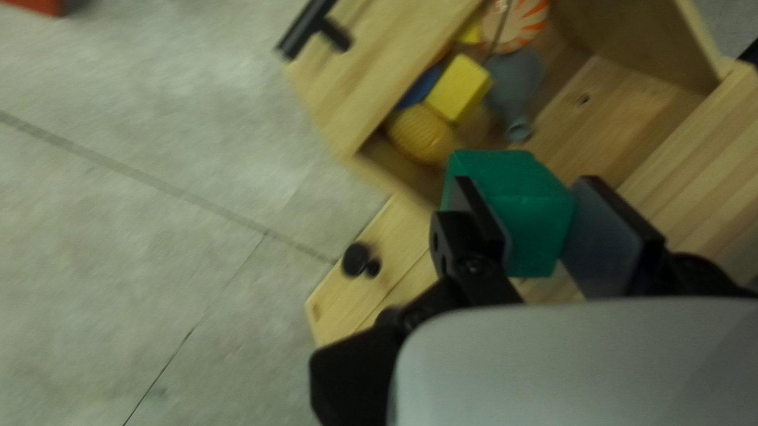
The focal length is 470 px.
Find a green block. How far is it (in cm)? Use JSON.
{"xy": [526, 195], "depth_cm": 15.0}
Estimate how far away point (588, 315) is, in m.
0.08
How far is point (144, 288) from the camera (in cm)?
39.7
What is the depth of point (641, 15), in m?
0.25
